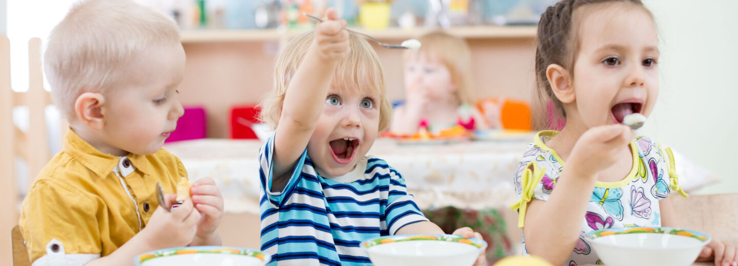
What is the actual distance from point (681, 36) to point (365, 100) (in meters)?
2.96

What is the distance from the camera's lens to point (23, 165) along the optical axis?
3.12 m

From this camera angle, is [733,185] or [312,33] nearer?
[312,33]

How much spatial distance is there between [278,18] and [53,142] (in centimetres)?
145

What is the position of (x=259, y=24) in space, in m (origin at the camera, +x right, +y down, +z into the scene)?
(-0.68, -0.68, 3.83)

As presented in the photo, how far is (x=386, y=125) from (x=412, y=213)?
180mm

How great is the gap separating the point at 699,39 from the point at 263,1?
2512 mm

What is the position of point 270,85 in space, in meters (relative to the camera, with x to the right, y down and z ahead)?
(-0.65, -0.31, 4.05)

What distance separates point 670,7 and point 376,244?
10.6 feet

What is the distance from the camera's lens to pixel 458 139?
2250 mm

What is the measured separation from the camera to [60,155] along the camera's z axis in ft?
2.61

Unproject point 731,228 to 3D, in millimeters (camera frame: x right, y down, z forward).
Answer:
(572, 151, 973)

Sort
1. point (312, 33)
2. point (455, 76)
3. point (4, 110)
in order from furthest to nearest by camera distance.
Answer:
1. point (455, 76)
2. point (4, 110)
3. point (312, 33)

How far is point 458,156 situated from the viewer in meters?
1.85

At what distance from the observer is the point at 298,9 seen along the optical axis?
3.68 metres

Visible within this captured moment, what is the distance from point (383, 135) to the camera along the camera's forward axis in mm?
2816

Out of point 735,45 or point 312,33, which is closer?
point 312,33

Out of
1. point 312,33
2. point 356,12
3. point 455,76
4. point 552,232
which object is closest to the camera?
point 552,232

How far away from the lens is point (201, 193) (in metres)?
0.77

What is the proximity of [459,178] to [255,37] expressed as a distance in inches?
87.8

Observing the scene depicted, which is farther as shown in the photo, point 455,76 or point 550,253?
point 455,76

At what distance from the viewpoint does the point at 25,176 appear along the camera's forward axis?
3.13m

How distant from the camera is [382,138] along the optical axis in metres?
2.61
